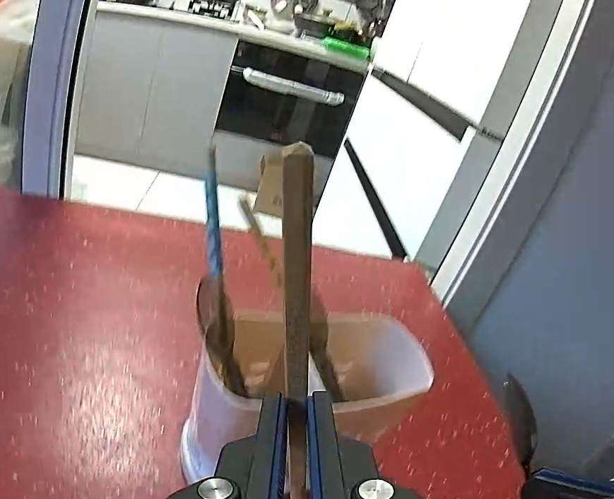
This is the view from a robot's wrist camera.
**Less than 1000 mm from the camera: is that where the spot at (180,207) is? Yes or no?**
no

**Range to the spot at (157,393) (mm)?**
around 356 mm

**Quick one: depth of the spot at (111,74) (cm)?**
around 178.4 cm

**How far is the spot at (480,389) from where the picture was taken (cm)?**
around 49.8 cm

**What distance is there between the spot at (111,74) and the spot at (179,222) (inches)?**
around 62.0 in

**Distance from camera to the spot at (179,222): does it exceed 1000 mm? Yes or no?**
no

